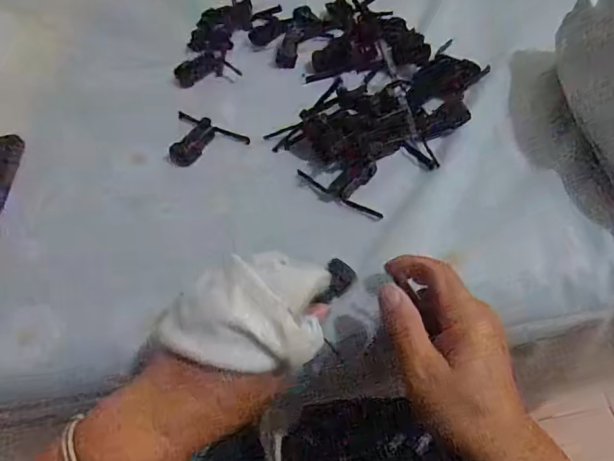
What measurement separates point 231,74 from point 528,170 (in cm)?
30.7

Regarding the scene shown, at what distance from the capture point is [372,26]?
475 millimetres

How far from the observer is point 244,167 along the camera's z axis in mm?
409

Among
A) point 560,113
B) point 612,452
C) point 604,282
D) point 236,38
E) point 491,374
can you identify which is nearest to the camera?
point 491,374

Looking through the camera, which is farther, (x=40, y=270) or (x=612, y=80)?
(x=40, y=270)

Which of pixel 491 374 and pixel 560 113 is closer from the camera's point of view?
pixel 491 374

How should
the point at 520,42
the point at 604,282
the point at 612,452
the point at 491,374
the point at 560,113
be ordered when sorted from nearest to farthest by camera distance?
1. the point at 491,374
2. the point at 604,282
3. the point at 560,113
4. the point at 520,42
5. the point at 612,452

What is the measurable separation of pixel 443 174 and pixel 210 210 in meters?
0.196

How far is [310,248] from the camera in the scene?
347mm

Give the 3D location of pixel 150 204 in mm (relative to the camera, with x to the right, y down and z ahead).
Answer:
(-131, -22, 397)

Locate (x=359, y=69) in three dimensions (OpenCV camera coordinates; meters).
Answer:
(0.052, -0.160, 0.450)

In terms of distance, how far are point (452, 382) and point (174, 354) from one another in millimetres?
154

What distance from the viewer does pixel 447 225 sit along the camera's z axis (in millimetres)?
339

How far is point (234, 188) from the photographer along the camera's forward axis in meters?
0.398

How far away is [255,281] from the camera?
0.264 metres

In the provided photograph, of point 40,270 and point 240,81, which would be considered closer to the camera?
point 40,270

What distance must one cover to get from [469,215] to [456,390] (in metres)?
0.148

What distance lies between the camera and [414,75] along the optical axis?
422 millimetres

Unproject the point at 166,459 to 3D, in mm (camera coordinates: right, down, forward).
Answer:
(-74, 121, 249)

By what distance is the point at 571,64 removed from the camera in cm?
36.5

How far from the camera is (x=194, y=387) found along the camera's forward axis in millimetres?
257

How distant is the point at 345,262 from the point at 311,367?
7.9 centimetres

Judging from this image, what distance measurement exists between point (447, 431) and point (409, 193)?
185 mm
